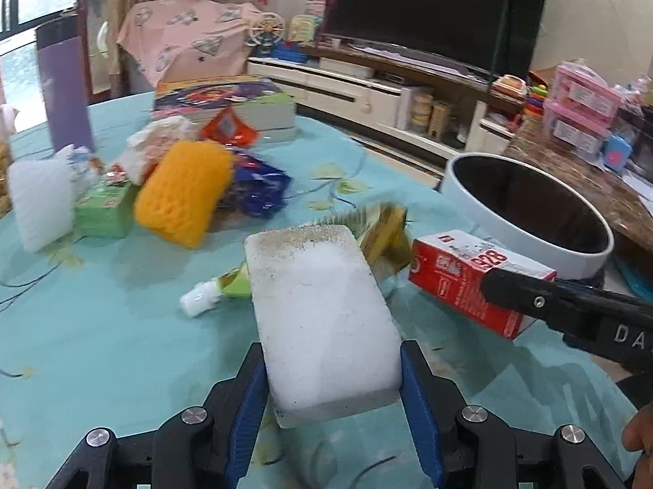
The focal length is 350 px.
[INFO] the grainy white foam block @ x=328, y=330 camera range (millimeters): 123
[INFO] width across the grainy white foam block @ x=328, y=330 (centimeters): 4.8
